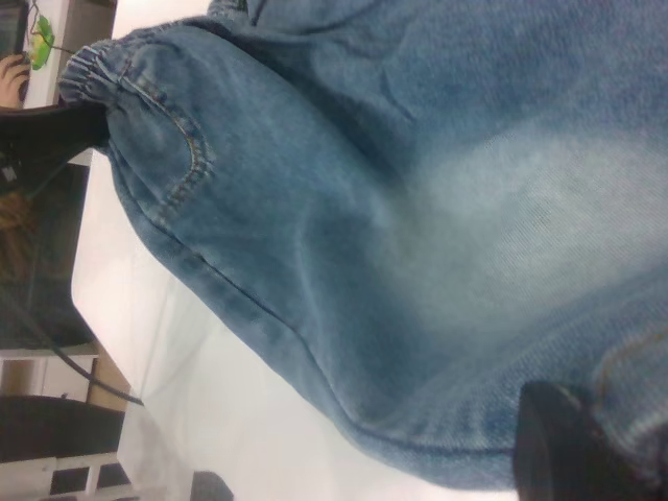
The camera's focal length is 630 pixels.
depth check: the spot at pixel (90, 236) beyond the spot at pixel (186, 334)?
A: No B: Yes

B

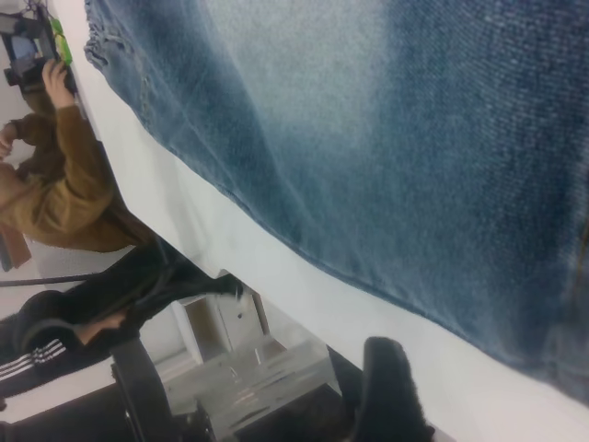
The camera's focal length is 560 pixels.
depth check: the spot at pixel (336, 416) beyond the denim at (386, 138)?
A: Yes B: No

A

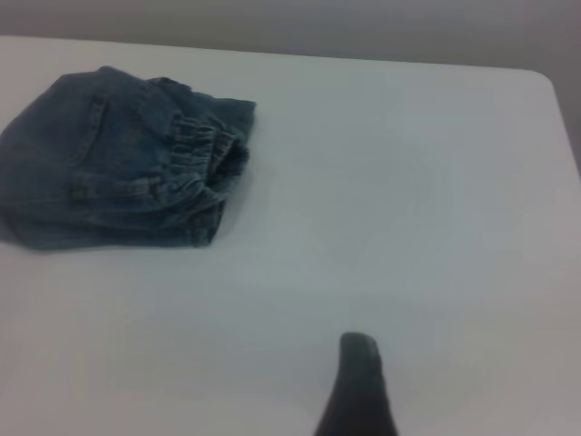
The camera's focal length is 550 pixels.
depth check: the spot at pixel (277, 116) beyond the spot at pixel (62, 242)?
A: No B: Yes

B

